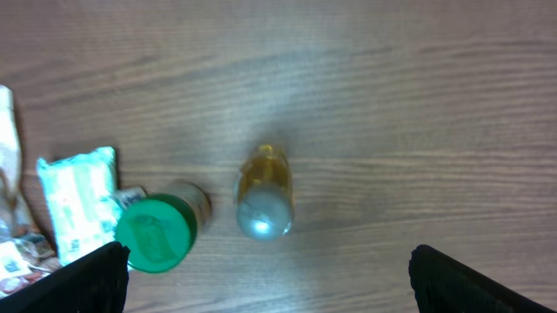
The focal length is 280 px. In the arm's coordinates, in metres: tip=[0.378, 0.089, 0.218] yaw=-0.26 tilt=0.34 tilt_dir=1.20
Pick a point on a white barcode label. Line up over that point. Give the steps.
White barcode label: at (18, 269)
Where the gripper would land: (272, 210)
Gap right in the picture: about -0.263 m
Gap up in the picture: about -0.104 m
Picture right, in the arm's axes = (cos(yaw), sin(yaw)) = (cos(-0.26), sin(-0.26)) = (0.966, -0.257)
Picture up, in the arm's axes = (-sin(yaw), cos(yaw)) = (0.257, 0.966)
Move = gap right * picture right + gap up * picture up = -0.263 * (0.966, -0.257) + (-0.104) * (0.257, 0.966) = (-0.281, -0.033) m
Goal = tip + move = (0.378, 0.089) + (-0.281, -0.033) = (0.097, 0.056) m
Length of the move = sqrt((-0.281)^2 + (-0.033)^2) = 0.283 m
Lined up already (within 0.02 m)? 0.283 >= 0.02, so no
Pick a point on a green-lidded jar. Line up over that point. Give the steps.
Green-lidded jar: at (161, 224)
Where the gripper would land: (272, 210)
Gap right in the picture: about -0.092 m
Gap up in the picture: about -0.037 m
Picture right, in the arm's axes = (cos(yaw), sin(yaw)) = (cos(-0.26), sin(-0.26)) = (0.966, -0.257)
Picture up, in the arm's axes = (-sin(yaw), cos(yaw)) = (0.257, 0.966)
Move = gap right * picture right + gap up * picture up = -0.092 * (0.966, -0.257) + (-0.037) * (0.257, 0.966) = (-0.098, -0.012) m
Goal = tip + move = (0.378, 0.089) + (-0.098, -0.012) = (0.280, 0.077) m
Length of the move = sqrt((-0.098)^2 + (-0.012)^2) = 0.099 m
Lined up already (within 0.02 m)? 0.099 >= 0.02, so no
